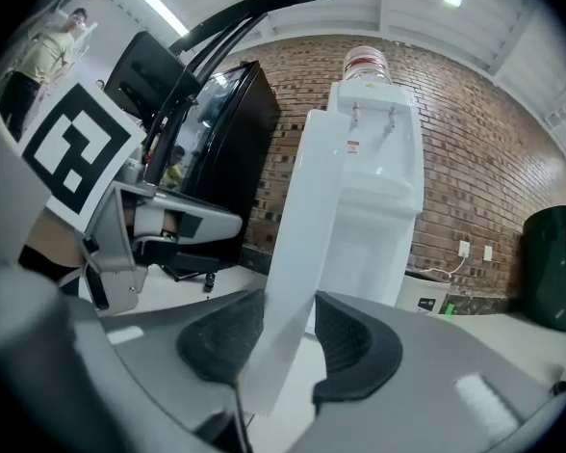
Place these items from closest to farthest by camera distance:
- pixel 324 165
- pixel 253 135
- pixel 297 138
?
pixel 324 165 < pixel 253 135 < pixel 297 138

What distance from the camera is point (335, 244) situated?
333 mm

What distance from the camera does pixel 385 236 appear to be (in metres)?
0.301

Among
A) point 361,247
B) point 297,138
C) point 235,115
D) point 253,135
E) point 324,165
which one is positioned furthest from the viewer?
point 297,138

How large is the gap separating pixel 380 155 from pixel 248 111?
595 mm

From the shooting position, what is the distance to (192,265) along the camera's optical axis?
0.440m

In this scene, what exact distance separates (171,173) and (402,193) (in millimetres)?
710

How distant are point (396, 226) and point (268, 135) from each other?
0.806m

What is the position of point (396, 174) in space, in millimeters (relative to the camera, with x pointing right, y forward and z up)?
(298, 308, 135)

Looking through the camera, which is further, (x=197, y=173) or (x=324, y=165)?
(x=197, y=173)

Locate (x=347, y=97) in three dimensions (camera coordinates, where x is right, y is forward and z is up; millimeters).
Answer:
(198, 337, 405)

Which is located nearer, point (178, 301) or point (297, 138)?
point (178, 301)

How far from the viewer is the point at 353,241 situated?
1.051 feet

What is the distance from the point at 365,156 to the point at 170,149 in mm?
594

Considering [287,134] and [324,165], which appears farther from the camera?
[287,134]

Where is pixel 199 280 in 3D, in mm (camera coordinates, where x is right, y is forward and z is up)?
(-322, 505, -211)

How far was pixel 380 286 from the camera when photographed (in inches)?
12.21

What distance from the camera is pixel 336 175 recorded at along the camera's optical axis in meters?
0.105

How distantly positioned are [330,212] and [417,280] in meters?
0.414

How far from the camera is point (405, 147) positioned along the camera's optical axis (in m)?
0.296

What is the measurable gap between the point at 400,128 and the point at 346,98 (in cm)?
19.4

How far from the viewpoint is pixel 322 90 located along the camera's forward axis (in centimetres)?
76.2

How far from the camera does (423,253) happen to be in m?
0.551
